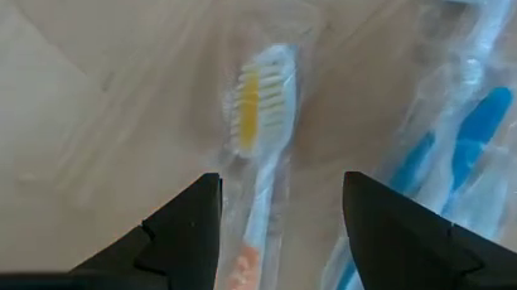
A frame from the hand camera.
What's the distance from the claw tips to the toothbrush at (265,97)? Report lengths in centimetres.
2.8 centimetres
